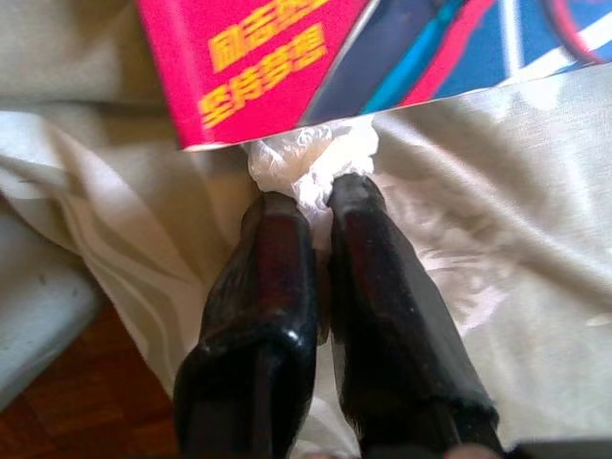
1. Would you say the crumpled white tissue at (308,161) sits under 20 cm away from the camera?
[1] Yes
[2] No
1
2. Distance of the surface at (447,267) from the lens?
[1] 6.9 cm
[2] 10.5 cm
2
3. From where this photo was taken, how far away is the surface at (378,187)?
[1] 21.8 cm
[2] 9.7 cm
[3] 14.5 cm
2
